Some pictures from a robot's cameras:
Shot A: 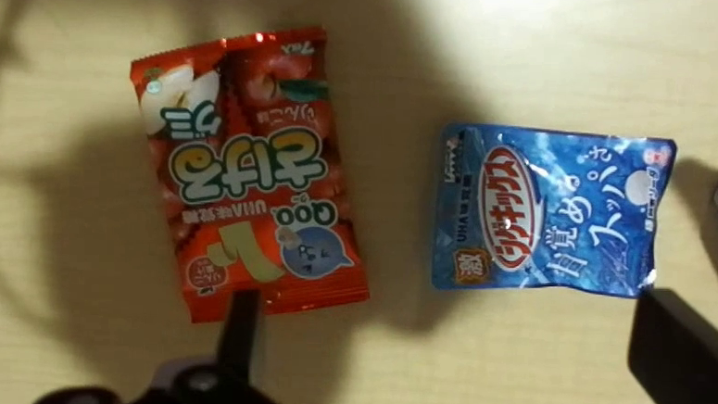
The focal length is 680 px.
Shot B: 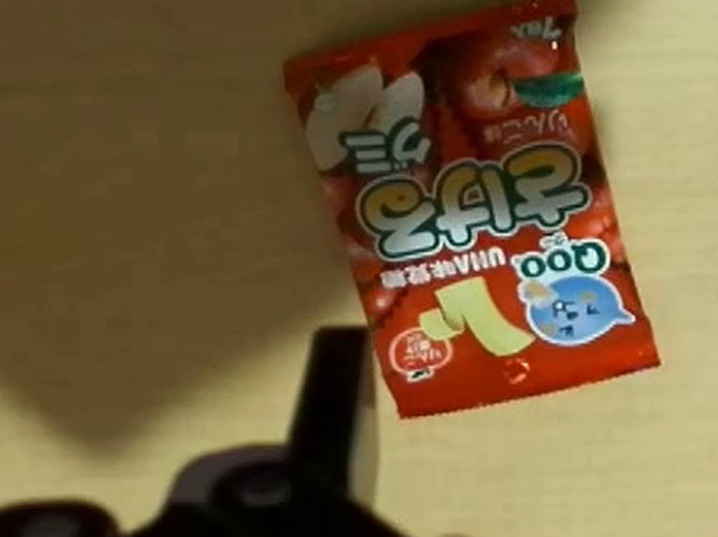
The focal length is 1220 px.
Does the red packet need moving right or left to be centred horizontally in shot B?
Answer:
left
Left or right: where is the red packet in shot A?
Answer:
left
